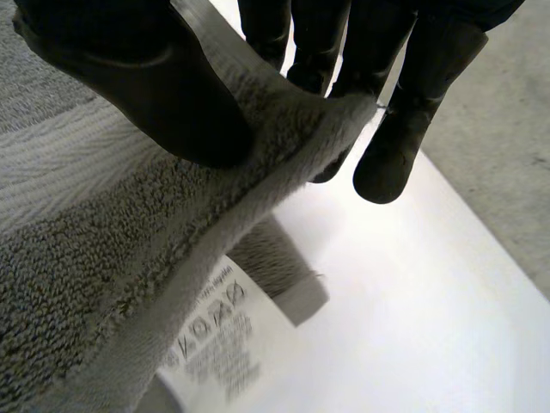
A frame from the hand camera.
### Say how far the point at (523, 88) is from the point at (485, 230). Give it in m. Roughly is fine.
I'd say 0.20 m.

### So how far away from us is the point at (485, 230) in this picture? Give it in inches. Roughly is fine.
Close to 19 in.

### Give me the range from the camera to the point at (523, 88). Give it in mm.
440 mm or so.

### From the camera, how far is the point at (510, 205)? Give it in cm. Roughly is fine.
That's 48 cm.

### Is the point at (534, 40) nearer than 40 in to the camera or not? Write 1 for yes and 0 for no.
1

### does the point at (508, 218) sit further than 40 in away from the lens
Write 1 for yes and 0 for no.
0

